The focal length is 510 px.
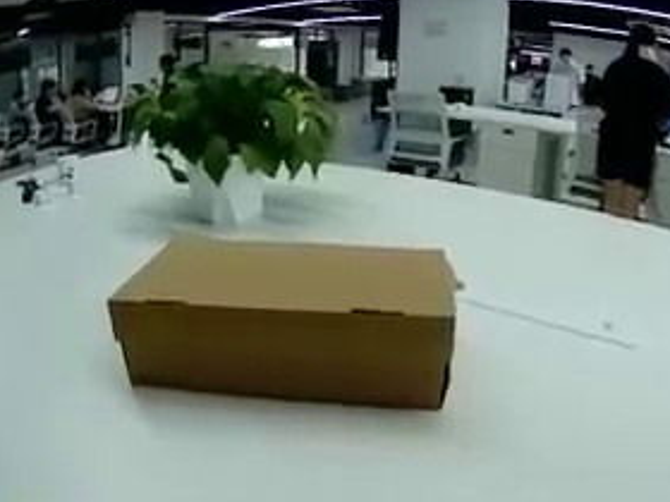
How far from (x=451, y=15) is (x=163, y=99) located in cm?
537.8

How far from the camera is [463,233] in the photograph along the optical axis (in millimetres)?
855

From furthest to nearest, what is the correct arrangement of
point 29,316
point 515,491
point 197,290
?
point 29,316 > point 197,290 > point 515,491

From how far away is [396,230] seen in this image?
0.864m

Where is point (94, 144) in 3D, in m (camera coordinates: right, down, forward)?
(-2.765, -1.268, 5.257)

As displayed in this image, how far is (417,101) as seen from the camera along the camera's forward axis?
11.471 ft

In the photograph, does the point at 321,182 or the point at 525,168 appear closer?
the point at 321,182

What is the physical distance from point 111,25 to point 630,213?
6.716 m

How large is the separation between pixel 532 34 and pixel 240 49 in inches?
146.96

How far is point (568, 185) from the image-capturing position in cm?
304.9

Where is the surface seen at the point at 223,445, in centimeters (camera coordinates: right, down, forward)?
(-9.0, 15.1, 36.9)

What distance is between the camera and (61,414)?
39.6 centimetres

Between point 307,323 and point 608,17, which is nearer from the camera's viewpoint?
point 307,323

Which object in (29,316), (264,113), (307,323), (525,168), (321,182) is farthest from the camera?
(525,168)

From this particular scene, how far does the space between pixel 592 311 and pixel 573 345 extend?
0.104 metres

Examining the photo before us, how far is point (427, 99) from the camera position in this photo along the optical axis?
3.457 m

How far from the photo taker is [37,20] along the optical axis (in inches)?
213.29

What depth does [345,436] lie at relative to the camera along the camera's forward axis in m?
0.382

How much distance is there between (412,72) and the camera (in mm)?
5699

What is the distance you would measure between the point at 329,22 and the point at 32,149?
3907 millimetres

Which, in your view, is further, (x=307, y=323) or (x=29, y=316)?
(x=29, y=316)

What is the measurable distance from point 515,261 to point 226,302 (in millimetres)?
490

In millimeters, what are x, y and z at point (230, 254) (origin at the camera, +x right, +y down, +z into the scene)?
(-106, 2, 508)
